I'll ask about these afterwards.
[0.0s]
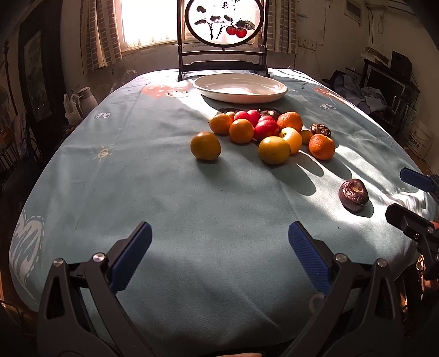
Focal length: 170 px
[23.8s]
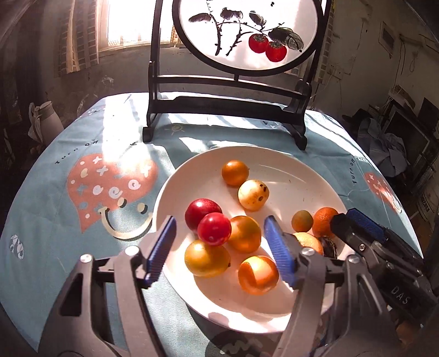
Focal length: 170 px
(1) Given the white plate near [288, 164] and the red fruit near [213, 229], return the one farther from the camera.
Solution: Looks like the white plate.
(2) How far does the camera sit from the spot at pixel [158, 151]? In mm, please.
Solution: It's 265 millimetres away.
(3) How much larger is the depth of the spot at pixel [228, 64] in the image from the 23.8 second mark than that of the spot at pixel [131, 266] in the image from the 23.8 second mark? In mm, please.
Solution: It's 227 millimetres farther away.
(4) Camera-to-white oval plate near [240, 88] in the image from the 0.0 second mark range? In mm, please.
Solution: It's about 446 millimetres away.
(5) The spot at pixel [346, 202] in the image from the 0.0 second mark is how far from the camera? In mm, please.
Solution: It's roughly 159 millimetres from the lens.
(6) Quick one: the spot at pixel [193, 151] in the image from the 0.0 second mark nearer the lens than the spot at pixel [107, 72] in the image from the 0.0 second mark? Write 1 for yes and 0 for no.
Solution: 1
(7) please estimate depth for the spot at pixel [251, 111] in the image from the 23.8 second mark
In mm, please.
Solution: Its depth is about 362 millimetres.
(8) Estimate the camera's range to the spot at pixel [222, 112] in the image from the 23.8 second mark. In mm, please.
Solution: I'd estimate 355 millimetres.
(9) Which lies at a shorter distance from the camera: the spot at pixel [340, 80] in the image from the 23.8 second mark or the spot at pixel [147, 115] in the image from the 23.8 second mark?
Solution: I'd say the spot at pixel [147, 115] in the image from the 23.8 second mark.
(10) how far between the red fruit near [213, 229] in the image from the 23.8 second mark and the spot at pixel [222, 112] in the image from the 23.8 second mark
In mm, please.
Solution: It comes to 286 millimetres.
